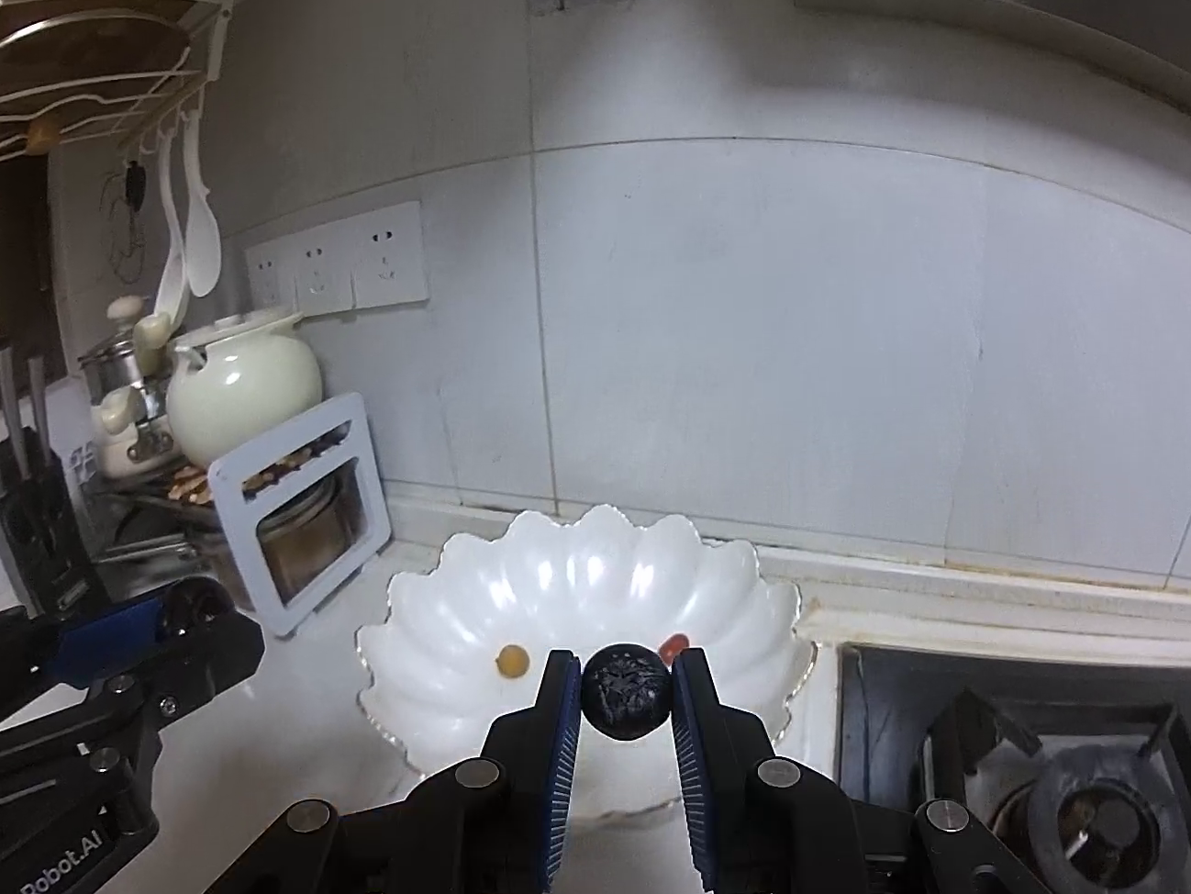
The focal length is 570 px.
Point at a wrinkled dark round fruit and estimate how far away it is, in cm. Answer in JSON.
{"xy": [627, 699], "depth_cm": 11.6}
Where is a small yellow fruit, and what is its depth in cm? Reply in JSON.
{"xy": [514, 660], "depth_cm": 37.4}
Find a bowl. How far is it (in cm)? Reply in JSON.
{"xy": [581, 580], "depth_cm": 44.7}
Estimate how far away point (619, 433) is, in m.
0.455
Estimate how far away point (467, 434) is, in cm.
50.1
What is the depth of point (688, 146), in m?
0.332
